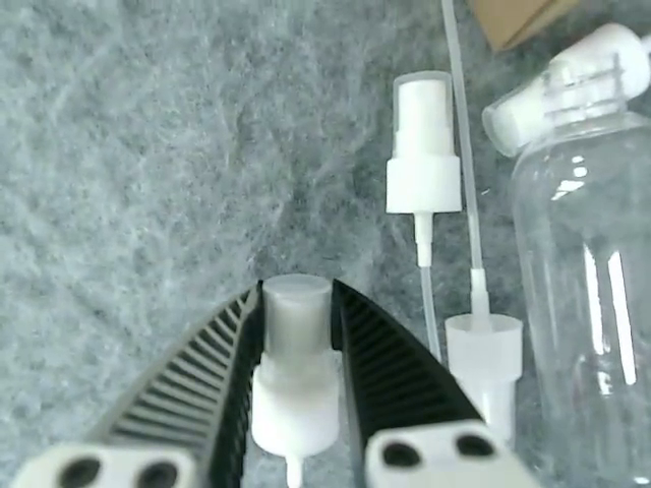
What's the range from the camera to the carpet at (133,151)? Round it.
It's about 15cm away.

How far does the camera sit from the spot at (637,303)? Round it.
Depth: 15cm.

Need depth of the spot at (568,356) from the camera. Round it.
Roughly 15cm.

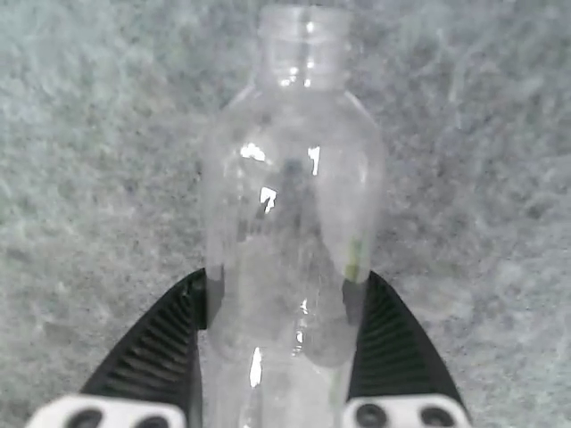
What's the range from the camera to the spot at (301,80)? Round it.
It's about 10cm away.

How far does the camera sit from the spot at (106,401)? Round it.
Depth: 8cm.

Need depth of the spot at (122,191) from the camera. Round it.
Roughly 12cm.

